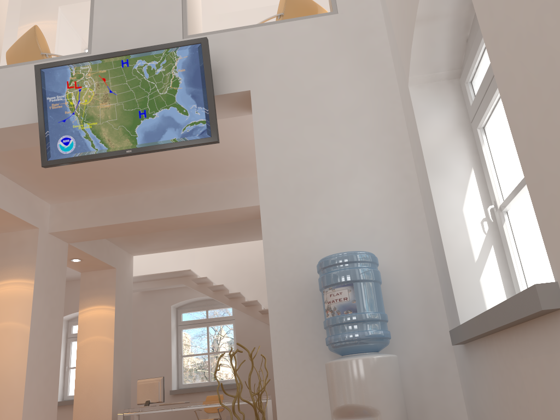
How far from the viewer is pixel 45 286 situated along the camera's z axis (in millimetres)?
6146

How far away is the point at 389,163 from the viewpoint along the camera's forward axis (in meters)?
3.44

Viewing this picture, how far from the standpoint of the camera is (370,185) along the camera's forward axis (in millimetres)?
3406

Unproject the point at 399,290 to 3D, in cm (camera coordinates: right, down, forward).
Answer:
(77, 52, 313)

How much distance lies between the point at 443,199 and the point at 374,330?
0.93m

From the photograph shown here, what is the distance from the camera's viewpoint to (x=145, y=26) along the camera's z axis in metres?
4.16

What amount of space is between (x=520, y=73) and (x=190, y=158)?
14.6 ft

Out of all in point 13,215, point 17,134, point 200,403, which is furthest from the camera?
point 200,403

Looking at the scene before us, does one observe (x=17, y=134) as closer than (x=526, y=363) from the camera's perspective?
No

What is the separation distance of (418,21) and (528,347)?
6.36 ft

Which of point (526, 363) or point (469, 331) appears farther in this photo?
point (469, 331)

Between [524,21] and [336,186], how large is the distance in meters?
2.02

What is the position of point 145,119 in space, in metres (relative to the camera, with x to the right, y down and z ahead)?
(-1.02, -0.69, 3.68)

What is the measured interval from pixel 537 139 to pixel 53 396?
20.7ft

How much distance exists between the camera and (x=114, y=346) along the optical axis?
7808 millimetres

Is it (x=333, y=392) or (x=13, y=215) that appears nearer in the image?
(x=333, y=392)

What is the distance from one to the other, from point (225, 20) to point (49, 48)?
5.14 feet

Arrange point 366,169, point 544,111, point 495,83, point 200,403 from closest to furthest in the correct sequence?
point 544,111
point 495,83
point 366,169
point 200,403

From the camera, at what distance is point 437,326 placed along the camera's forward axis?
9.94 feet

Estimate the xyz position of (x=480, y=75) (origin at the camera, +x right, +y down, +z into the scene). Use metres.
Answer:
(1.34, -0.90, 3.25)

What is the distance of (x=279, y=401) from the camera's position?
118 inches

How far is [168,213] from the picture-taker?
20.4 ft

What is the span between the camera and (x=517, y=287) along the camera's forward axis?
8.78 ft
